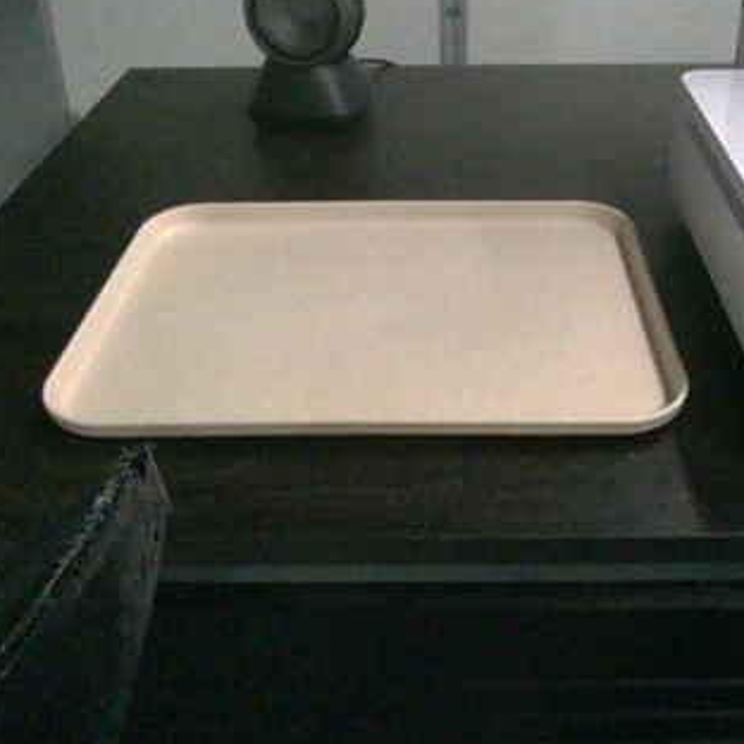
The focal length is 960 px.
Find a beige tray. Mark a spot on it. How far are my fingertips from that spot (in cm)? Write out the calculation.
Where the fingertips would meet: at (551, 492), depth ≈ 10.0 cm
Beige tray: at (473, 315), depth ≈ 51.0 cm
Ahead = object depth − fingertip depth = 51.0 − 10.0 = 41.0 cm
Right of the fingertips ≈ -0.6 cm
Down from the fingertips ≈ -0.1 cm
Distance = √(ahead² + right² + down²) = √(41.0² + (-0.6)² + (-0.1)²) = 41.0 cm
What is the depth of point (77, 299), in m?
0.537
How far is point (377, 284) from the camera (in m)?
0.540
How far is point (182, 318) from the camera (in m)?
0.511
